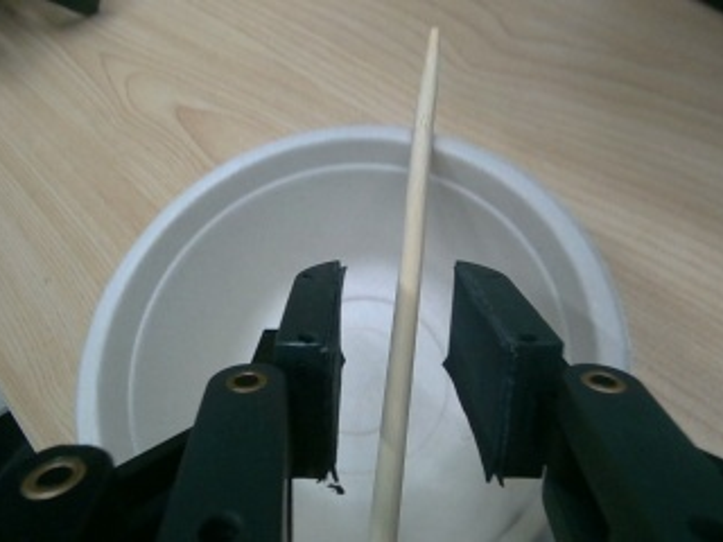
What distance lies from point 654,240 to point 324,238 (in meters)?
0.112

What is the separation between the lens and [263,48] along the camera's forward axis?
24.5 centimetres

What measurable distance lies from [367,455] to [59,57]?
27.4 centimetres

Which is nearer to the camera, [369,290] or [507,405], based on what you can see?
[507,405]

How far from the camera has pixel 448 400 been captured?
0.503ft

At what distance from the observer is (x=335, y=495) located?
0.149m

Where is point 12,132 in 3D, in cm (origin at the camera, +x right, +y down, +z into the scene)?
(-18.0, -7.2, 24.9)

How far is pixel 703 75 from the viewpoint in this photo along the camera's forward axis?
0.194 m

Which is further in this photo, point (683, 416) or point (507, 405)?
point (683, 416)

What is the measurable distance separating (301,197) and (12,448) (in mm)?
182

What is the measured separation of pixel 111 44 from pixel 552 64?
0.758 feet

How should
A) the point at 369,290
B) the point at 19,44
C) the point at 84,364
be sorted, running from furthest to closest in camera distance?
the point at 19,44, the point at 369,290, the point at 84,364

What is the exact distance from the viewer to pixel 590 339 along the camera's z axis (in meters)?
0.111

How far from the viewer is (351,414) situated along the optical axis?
6.21 inches

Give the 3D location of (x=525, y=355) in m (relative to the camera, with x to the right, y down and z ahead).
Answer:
(0.024, 0.012, 0.072)

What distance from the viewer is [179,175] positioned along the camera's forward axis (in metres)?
0.215

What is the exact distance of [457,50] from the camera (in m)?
0.222

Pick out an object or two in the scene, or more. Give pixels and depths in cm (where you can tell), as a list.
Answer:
- thin wooden stick (421, 170)
- white paper bowl (206, 281): 15.4 cm
